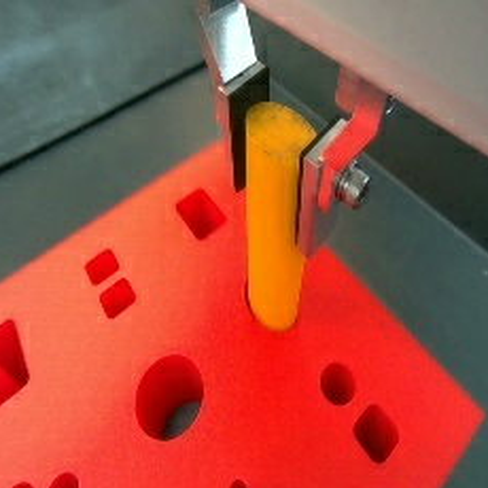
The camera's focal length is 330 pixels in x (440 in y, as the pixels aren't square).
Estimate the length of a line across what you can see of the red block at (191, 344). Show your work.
Real span ≈ 22.5 cm
Edge pixels: (22, 344), (419, 344)
Span in the image = 419 - 22 = 397 px
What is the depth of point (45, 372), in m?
0.180
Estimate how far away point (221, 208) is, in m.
0.236
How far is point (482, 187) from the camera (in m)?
0.263
